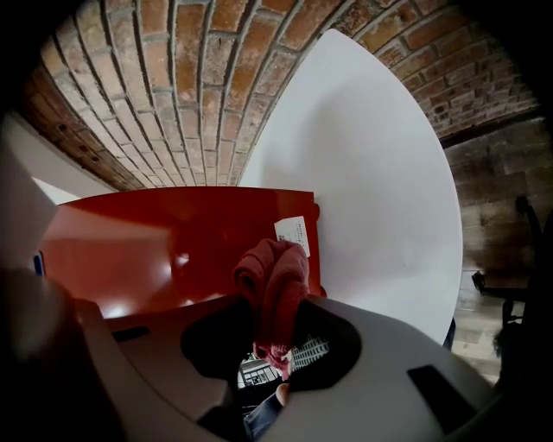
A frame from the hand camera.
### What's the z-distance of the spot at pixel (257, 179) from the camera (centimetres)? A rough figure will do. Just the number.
44

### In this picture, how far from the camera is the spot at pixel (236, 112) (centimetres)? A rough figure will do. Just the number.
28

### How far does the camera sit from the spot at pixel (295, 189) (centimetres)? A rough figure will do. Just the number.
24

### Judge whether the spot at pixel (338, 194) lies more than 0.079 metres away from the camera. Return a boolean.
true

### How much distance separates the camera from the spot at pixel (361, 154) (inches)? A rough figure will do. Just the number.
5

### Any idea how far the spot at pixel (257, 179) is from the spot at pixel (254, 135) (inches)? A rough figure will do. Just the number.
6

